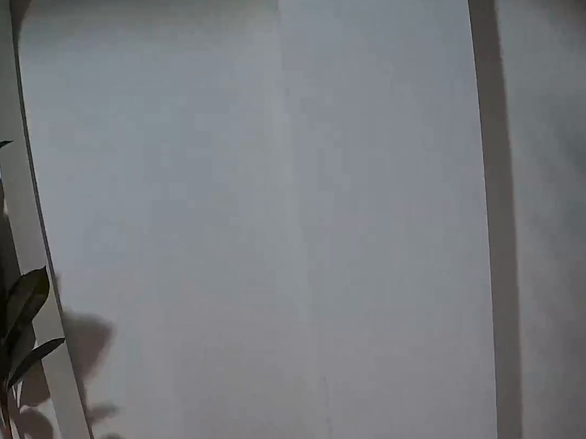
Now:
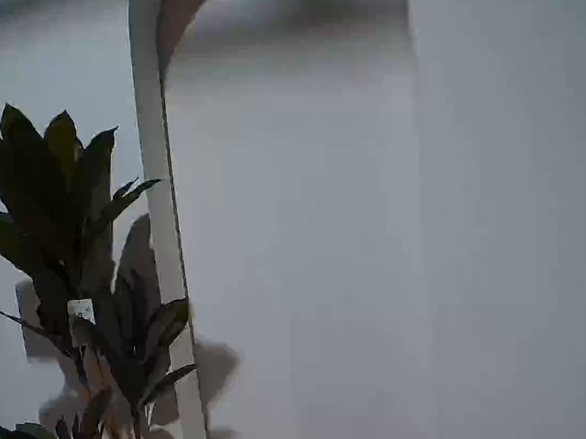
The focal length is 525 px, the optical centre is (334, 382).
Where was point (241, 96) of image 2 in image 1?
[99, 51]
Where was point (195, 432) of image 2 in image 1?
[71, 410]
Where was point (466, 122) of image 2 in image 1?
[332, 74]
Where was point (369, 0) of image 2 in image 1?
out of view
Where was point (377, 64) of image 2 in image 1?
[241, 16]
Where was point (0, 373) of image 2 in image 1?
out of view
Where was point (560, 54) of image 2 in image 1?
[426, 5]
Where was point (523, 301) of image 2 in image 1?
[397, 257]
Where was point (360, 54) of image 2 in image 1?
[224, 6]
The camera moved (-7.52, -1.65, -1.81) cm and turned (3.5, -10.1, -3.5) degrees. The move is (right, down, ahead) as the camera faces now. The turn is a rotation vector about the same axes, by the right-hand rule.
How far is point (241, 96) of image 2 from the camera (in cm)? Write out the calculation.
Match in image 1: (99, 51)
Lens distortion: too large to triangulate
Depth ≈ 156.7 cm
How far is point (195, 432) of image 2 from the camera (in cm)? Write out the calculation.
Match in image 1: (71, 410)
Lens distortion: too large to triangulate
Depth ≈ 170.5 cm
